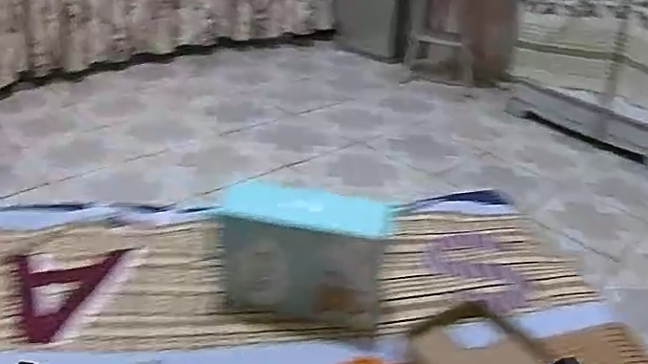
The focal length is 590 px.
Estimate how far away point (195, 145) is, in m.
1.825
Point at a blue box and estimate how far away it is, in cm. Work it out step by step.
Pixel: (295, 252)
Edge pixels: (220, 239), (379, 267)
Size in pixels = √((379 - 220)² + (267 - 239)²) = 161 px
True size ≈ 10.0 cm
Distance from the camera = focal length · true size / size in pixels = 590 · 10.0 / 161 = 36.6 cm
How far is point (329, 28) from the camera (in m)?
3.156
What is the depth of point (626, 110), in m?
1.873
